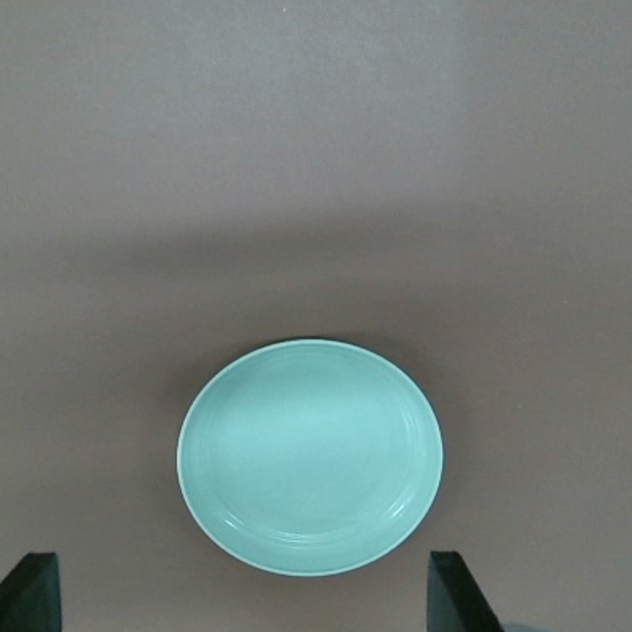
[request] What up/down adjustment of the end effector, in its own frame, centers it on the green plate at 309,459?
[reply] down by 6.6 cm
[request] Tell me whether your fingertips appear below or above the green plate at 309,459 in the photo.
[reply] below
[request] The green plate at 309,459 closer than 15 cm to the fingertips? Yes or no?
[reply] no
